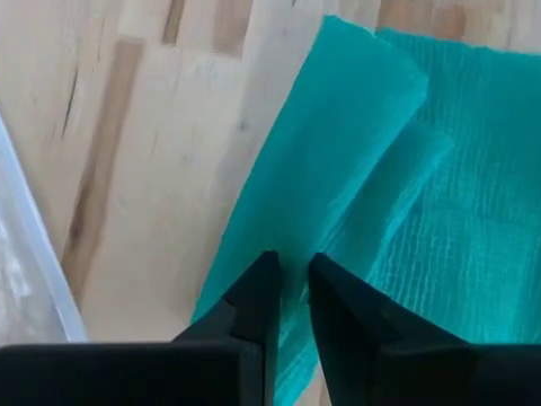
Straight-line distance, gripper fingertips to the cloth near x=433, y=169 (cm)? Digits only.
5.0
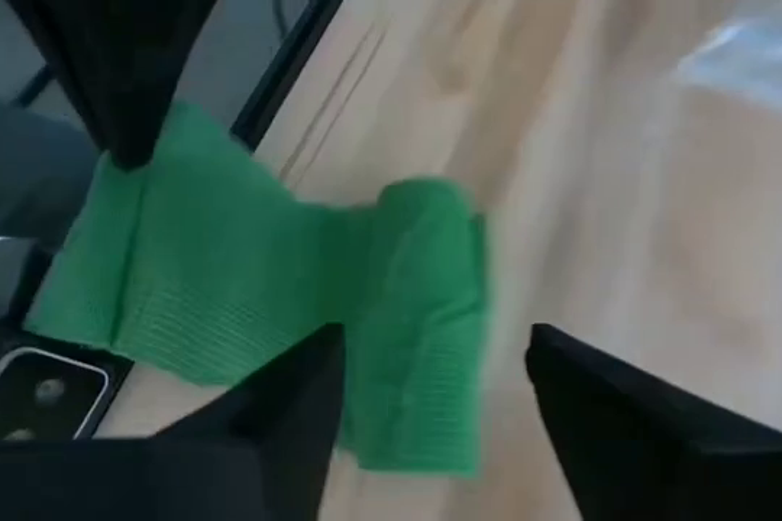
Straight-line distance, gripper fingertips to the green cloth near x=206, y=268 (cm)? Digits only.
11.0
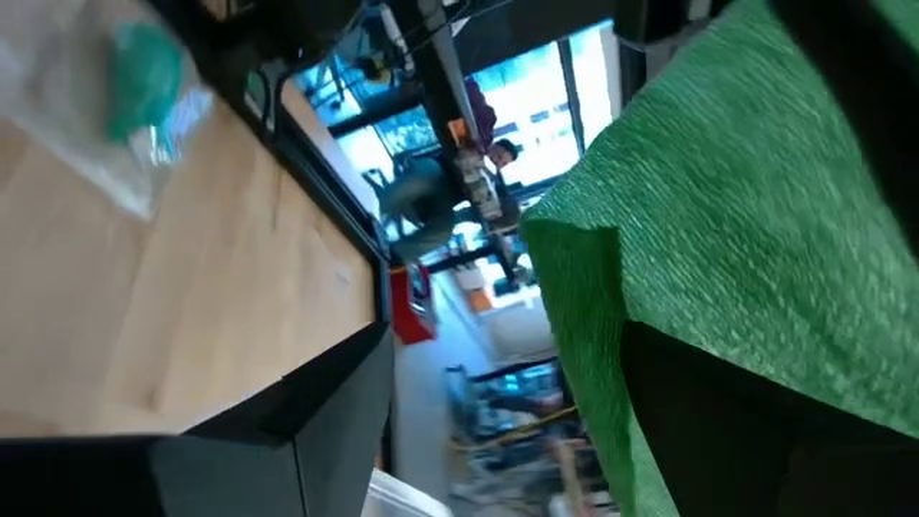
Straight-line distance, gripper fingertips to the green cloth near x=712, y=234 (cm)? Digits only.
5.5
